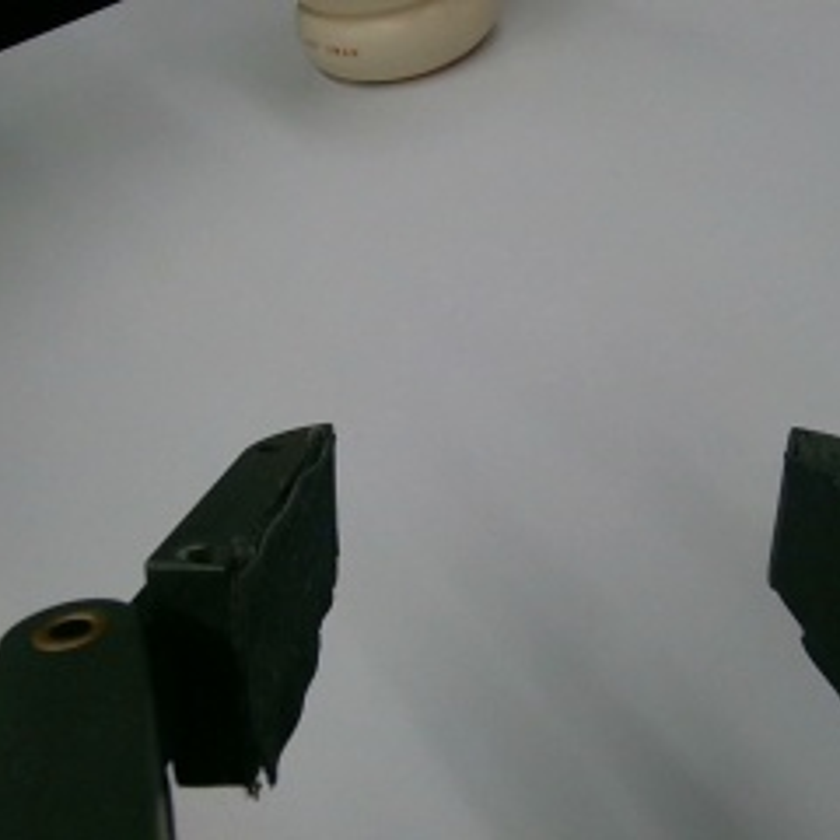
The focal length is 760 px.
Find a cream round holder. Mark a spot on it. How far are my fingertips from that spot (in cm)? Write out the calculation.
Where the fingertips would meet: pixel (542, 464), depth ≈ 11.2 cm
Cream round holder: pixel (372, 40), depth ≈ 34.9 cm
Forward = object depth - fingertip depth = 34.9 - 11.2 = 23.7 cm
Right of the fingertips ≈ -5.9 cm
Down from the fingertips ≈ -18.1 cm
Distance = sqrt(forward^2 + right^2 + down^2) = sqrt(23.7^2 + (-5.9)^2 + (-18.1)^2) = 30.4 cm
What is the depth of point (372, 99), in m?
0.36
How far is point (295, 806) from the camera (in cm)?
16.9
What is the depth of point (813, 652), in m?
0.09
